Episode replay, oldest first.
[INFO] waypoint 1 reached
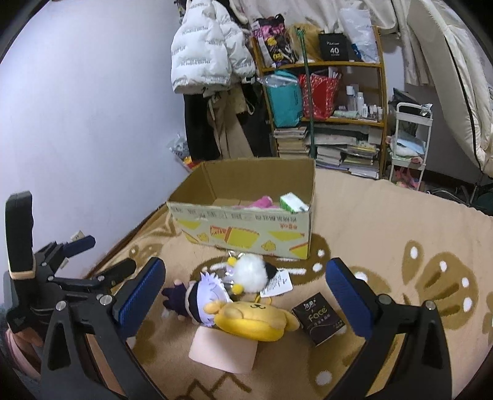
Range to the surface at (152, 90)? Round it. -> Approximately 0.98 m.
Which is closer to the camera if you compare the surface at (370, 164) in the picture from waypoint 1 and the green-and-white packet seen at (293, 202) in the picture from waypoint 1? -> Closer: the green-and-white packet seen at (293, 202) in the picture from waypoint 1
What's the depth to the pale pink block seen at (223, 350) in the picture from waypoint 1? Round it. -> The pale pink block seen at (223, 350) in the picture from waypoint 1 sits about 0.17 m away.
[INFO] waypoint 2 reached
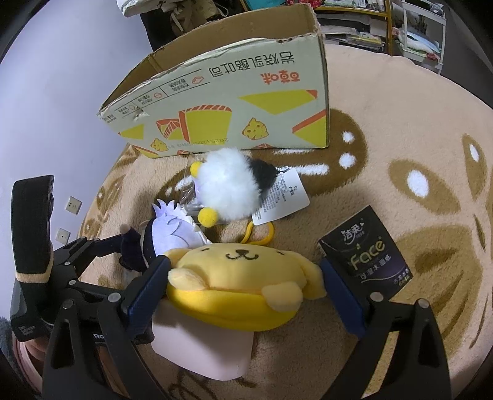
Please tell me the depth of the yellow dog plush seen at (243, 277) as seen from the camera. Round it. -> About 0.09 m.
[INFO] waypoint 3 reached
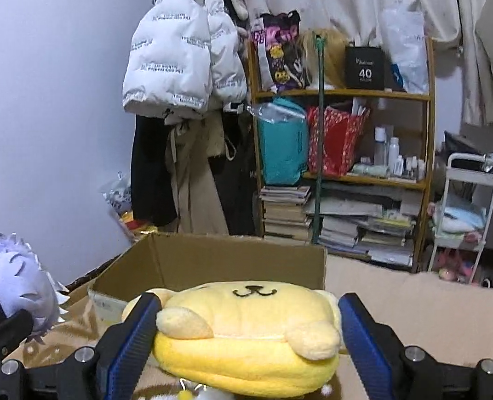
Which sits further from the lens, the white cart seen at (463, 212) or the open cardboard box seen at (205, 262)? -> Probably the white cart.
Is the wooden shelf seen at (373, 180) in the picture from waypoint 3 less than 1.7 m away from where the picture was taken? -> Yes.
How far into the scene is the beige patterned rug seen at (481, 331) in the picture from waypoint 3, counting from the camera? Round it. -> It's roughly 0.27 m from the lens.
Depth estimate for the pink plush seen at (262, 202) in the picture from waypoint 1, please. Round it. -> I'd say 0.37 m.
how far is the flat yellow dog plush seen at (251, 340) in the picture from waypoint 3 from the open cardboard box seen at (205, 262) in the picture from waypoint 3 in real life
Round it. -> Best guess: 0.29 m.
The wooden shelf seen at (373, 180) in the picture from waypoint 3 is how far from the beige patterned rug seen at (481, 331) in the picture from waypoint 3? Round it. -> It's about 0.76 m.
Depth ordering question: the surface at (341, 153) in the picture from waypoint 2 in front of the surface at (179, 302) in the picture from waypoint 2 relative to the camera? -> No.
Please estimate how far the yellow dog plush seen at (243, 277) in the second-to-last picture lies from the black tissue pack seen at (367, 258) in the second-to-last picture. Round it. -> ~0.08 m
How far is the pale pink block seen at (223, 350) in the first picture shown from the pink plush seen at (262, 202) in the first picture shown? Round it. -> They're about 0.27 m apart.
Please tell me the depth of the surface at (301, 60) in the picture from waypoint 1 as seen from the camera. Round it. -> Approximately 0.79 m.
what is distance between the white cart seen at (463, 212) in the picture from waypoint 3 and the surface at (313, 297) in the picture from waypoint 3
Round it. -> Somewhere around 0.99 m.
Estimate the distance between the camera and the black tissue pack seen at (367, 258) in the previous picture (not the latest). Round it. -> About 0.10 m from the camera.
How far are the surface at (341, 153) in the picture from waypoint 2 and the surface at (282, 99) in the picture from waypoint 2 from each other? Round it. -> ~0.08 m
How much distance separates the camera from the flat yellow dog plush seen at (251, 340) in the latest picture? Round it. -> I'd estimate 0.09 m.
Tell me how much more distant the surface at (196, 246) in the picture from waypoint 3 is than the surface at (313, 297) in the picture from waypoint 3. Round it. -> Roughly 0.26 m farther from the camera.
